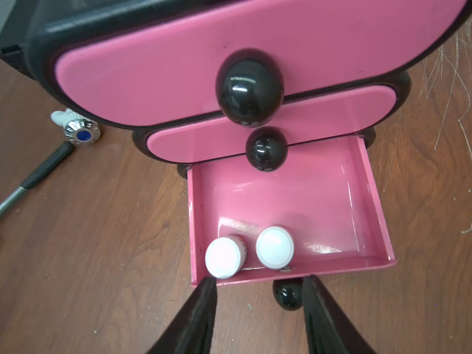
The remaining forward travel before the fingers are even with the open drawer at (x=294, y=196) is 113 mm.
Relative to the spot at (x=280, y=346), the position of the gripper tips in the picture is higher.
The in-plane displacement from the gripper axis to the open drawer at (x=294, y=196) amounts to 30 mm to the right and 23 mm down.
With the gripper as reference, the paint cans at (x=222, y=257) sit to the left.
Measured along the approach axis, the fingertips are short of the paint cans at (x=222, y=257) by 61 mm.
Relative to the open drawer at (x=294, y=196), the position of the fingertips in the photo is lower.
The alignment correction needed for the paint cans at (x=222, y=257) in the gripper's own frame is 36 mm to the left and 48 mm down.
